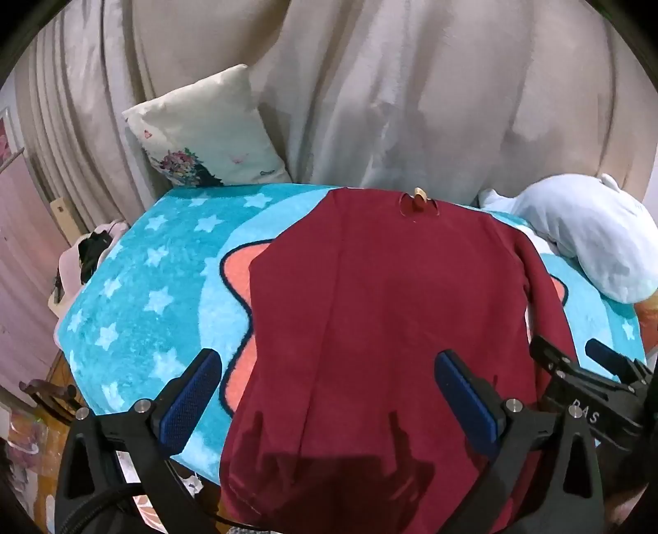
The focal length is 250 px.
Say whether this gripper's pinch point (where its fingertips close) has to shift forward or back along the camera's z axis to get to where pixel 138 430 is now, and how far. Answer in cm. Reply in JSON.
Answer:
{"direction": "back", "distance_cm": 8.1}

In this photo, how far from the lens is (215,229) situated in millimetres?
415

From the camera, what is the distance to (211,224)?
0.425 meters

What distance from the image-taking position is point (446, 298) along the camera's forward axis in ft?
0.928

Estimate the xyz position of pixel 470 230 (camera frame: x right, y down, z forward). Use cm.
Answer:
(23.4, -7.4, 36.3)

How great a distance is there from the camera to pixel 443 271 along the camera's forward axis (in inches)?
12.19

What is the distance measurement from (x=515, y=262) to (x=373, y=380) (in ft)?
0.868

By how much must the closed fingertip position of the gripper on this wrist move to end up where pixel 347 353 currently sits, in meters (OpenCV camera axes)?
(0.020, 0.045, 0.120)

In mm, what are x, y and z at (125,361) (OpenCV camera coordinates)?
(-277, 117, 249)

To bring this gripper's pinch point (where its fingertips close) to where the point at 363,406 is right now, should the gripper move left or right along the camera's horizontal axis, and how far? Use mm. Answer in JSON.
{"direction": "right", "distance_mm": 33}

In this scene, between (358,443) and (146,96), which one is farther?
(146,96)

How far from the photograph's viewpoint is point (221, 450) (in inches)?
7.45

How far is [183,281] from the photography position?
13.30 inches

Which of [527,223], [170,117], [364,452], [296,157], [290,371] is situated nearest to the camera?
[364,452]

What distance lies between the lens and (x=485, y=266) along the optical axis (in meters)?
0.308

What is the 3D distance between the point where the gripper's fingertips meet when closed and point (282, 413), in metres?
0.126

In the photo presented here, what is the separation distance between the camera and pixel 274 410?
209mm

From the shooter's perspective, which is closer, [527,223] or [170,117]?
[170,117]

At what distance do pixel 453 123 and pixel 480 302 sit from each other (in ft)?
1.055

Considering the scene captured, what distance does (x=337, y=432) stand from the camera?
0.632 feet

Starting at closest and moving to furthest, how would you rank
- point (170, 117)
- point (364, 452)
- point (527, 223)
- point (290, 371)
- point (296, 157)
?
1. point (364, 452)
2. point (290, 371)
3. point (170, 117)
4. point (527, 223)
5. point (296, 157)

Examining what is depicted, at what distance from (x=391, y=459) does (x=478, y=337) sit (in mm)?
163

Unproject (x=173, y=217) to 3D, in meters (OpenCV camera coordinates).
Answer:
(-0.330, -0.124, 0.456)

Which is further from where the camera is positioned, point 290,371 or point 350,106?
point 350,106

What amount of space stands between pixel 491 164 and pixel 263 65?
485mm

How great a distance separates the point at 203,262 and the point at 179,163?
25.9cm

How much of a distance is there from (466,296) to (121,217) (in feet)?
4.139
